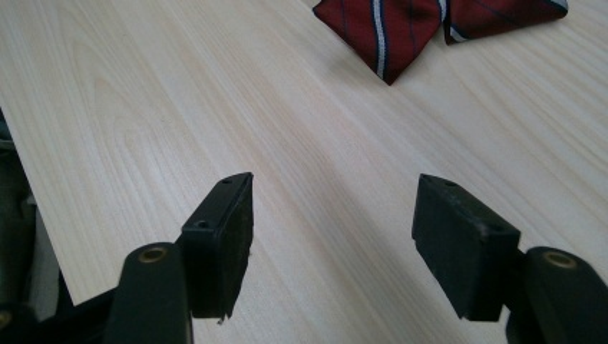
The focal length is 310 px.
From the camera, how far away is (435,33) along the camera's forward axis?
189mm

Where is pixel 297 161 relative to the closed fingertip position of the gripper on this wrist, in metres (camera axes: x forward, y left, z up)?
(0.066, 0.012, 0.013)

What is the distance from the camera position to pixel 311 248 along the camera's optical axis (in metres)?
0.163

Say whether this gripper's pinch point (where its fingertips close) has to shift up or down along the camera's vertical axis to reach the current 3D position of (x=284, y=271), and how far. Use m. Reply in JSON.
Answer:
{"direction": "down", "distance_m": 0.045}

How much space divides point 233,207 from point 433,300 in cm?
11.7

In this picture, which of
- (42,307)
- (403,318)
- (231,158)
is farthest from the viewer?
(42,307)

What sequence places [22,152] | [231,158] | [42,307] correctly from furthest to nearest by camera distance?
[42,307] → [22,152] → [231,158]

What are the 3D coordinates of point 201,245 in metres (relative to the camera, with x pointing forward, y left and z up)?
(0.069, 0.023, -0.016)

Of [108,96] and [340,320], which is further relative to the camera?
[108,96]

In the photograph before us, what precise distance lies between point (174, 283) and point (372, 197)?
0.124m

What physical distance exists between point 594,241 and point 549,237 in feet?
0.061

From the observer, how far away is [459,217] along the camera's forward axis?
7.5 centimetres

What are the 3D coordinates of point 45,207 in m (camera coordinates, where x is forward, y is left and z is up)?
(0.193, 0.161, -0.022)

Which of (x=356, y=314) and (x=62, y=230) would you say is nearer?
(x=356, y=314)

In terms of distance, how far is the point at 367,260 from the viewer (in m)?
0.158

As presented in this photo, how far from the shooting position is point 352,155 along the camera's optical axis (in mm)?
175

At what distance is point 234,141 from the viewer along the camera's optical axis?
0.616 ft

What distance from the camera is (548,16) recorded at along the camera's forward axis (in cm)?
17.4

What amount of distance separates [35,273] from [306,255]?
23.1 cm

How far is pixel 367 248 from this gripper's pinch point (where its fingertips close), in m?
0.062

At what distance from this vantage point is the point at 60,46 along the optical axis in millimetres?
230

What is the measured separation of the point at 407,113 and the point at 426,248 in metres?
0.104

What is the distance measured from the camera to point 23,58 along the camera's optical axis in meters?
0.232

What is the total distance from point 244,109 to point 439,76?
118 millimetres

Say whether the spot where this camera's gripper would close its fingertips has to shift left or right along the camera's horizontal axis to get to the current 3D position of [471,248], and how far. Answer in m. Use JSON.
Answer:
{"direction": "right", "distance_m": 0.030}

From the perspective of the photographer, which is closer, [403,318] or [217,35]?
[403,318]

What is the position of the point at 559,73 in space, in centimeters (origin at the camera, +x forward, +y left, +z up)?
(17.2, -14.3, 5.5)
